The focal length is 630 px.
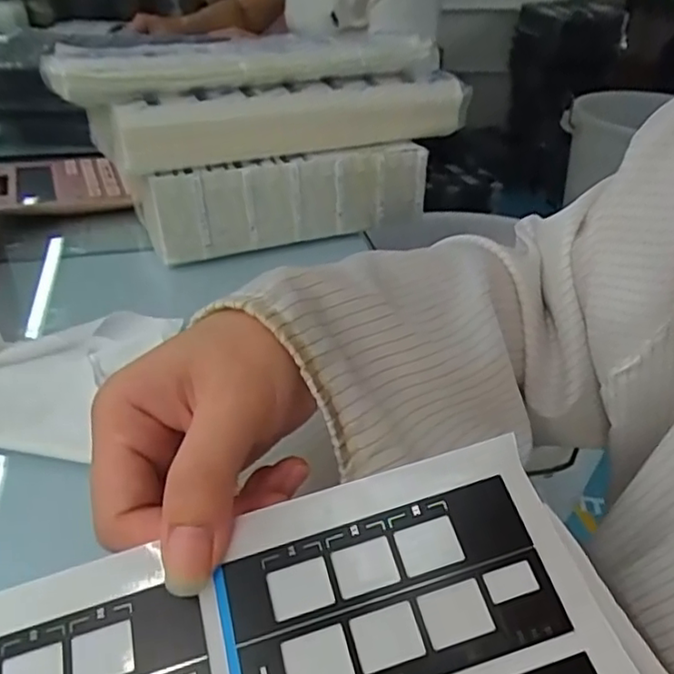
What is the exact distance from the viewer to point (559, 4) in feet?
7.275

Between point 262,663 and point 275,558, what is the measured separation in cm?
2.8

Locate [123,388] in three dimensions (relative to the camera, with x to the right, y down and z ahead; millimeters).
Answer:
(-71, 17, 208)

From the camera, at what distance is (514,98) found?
2291 mm

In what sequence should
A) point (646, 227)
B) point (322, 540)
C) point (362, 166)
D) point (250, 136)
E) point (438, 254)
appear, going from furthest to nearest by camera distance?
point (362, 166), point (250, 136), point (438, 254), point (646, 227), point (322, 540)

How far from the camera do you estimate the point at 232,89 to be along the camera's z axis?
0.437 metres

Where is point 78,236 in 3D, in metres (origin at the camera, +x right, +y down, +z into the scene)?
(-0.216, -0.084, 0.526)

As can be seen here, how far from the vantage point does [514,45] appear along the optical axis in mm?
2257

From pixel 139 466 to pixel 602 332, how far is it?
0.736 ft

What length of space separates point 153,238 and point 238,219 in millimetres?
67

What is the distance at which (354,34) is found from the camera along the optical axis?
98.8cm

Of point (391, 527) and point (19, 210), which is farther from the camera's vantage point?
point (19, 210)

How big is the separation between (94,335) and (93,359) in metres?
0.027

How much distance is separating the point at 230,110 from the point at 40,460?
0.259 m

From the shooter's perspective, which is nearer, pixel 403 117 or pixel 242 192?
pixel 242 192

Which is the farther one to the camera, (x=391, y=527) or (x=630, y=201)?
(x=630, y=201)

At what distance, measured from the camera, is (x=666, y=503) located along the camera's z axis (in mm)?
270

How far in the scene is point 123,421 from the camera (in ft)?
0.665

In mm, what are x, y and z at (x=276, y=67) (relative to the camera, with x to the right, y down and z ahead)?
(-44, -198, 463)

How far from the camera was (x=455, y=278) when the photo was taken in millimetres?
319

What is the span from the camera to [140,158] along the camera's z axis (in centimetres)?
42.3

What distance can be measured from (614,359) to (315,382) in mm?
166

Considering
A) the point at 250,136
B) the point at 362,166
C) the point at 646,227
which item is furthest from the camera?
the point at 362,166
